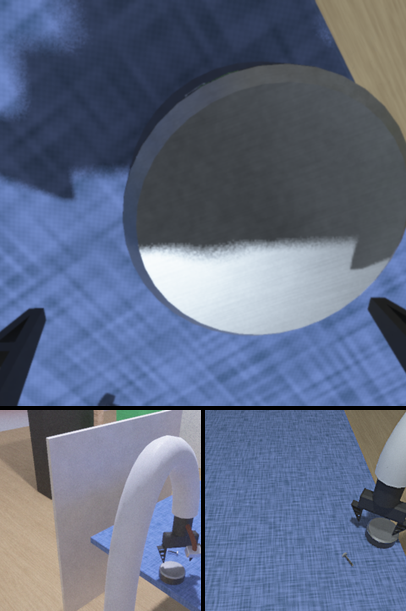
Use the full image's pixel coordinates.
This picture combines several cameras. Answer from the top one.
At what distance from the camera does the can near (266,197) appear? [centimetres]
Close to 10.3 cm.
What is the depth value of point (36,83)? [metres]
That's 0.117 m.
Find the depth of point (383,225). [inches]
It's 4.4 in away.
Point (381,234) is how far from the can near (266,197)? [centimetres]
I get 3.7 cm.
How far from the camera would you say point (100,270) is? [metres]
0.145 m from the camera.
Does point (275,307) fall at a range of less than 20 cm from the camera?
yes
